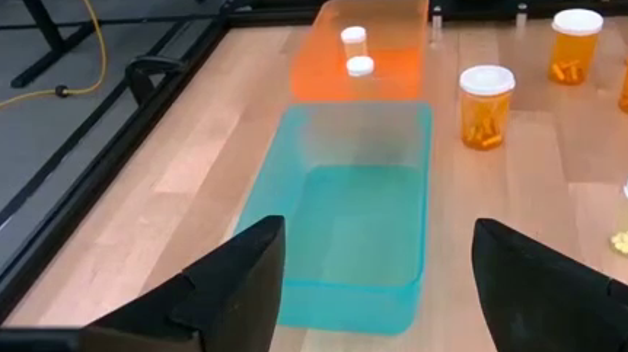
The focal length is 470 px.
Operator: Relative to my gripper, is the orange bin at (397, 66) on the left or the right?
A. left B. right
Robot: B. right
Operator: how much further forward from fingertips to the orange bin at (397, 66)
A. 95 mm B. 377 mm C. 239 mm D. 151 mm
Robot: B. 377 mm
